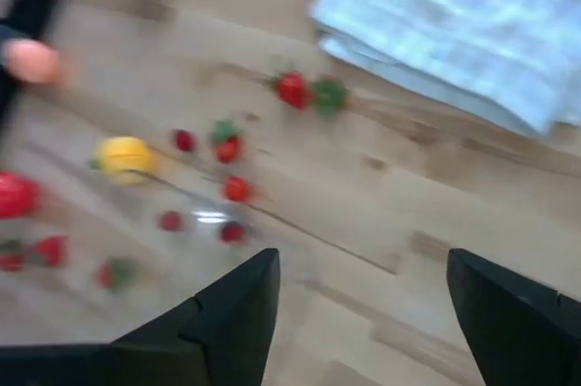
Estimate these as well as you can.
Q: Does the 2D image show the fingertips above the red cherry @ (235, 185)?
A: no
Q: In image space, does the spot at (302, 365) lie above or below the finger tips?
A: below
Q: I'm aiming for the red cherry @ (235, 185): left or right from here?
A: left
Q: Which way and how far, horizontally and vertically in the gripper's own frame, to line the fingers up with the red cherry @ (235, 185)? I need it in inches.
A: left: 4.3, then down: 2.1
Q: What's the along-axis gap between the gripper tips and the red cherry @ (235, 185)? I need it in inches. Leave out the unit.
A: 9.3
